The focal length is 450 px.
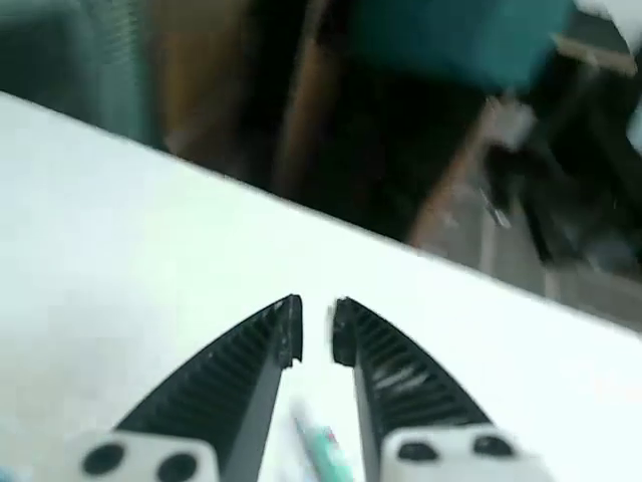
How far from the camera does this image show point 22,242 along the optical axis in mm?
389

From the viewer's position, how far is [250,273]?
0.425 m

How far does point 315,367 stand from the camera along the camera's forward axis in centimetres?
36.9

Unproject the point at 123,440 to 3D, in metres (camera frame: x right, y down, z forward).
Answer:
(-0.034, 0.033, 0.074)

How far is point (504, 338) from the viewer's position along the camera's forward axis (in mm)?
442

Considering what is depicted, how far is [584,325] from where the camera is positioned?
484 millimetres

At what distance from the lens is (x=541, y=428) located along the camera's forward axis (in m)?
0.380

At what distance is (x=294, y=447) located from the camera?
1.046 feet

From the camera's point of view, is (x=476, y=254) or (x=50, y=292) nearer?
(x=50, y=292)

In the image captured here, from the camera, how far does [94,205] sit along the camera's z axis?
1.451ft

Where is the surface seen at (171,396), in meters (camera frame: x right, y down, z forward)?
(-0.031, 0.030, 0.089)

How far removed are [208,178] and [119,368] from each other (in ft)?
0.813

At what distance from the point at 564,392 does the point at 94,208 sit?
472 millimetres

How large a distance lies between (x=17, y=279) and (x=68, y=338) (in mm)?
75

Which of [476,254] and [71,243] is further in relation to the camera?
[476,254]

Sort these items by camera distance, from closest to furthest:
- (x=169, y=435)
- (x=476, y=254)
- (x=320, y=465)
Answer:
(x=169, y=435) → (x=320, y=465) → (x=476, y=254)

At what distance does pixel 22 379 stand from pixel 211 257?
0.569 ft

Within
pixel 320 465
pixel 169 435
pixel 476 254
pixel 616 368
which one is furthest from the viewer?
pixel 476 254

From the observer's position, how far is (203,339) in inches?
14.22

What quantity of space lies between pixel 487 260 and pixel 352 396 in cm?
144.0

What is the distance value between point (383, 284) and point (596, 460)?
23.0cm

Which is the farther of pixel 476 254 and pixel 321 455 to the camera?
pixel 476 254

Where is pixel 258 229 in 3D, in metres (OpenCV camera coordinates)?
(-0.077, -0.013, 0.472)
